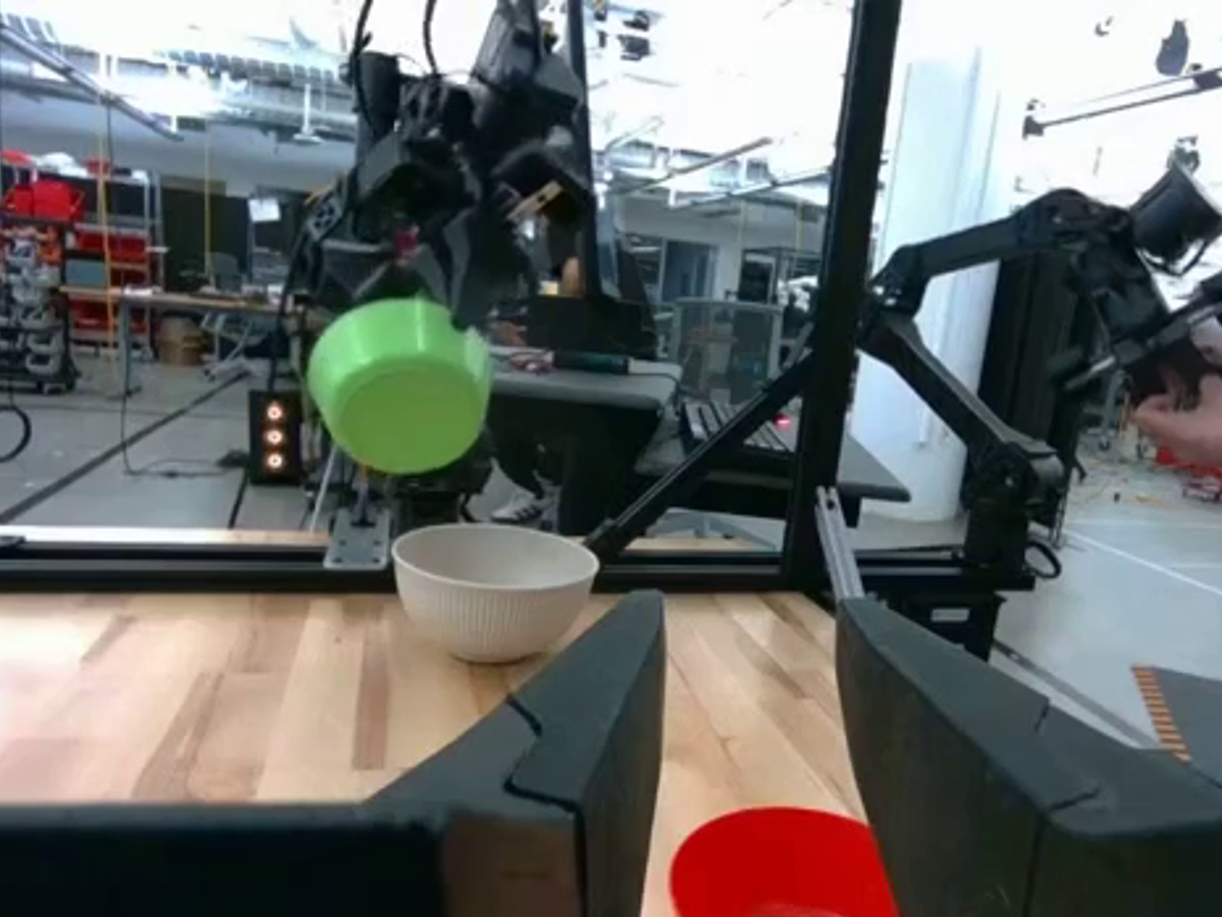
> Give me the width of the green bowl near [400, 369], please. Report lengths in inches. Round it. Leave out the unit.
4
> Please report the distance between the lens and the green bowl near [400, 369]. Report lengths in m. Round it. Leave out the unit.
0.52
